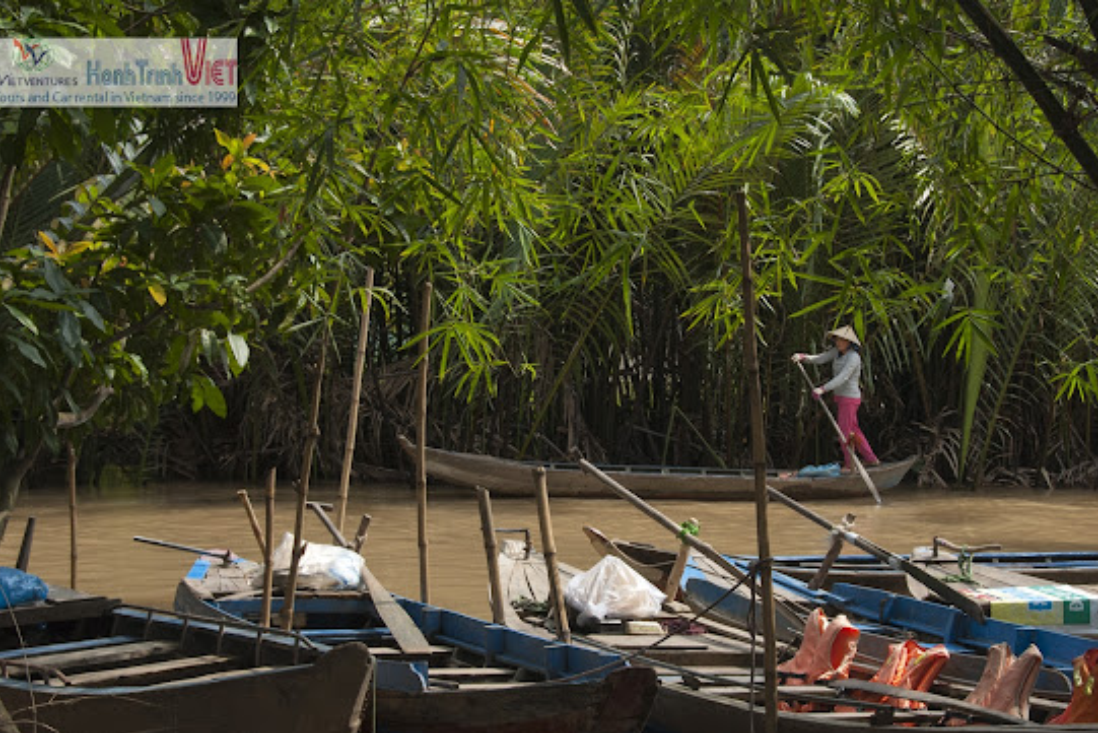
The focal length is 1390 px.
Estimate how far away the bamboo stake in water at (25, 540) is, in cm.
614.1
